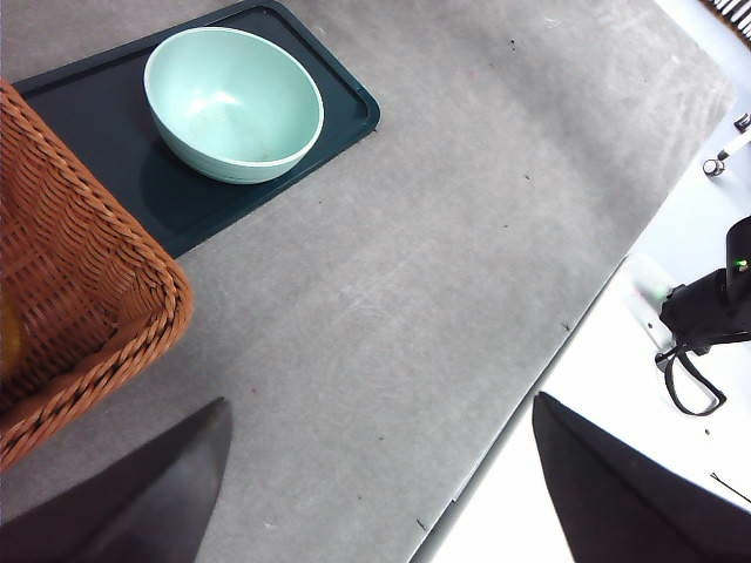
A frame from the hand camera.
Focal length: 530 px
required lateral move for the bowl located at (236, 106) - left
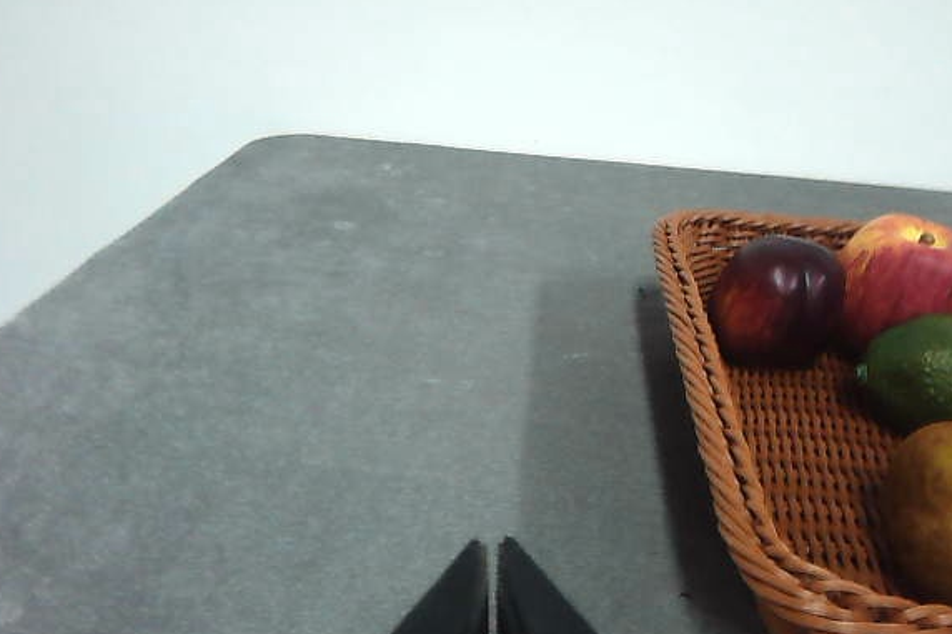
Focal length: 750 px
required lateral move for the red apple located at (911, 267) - right
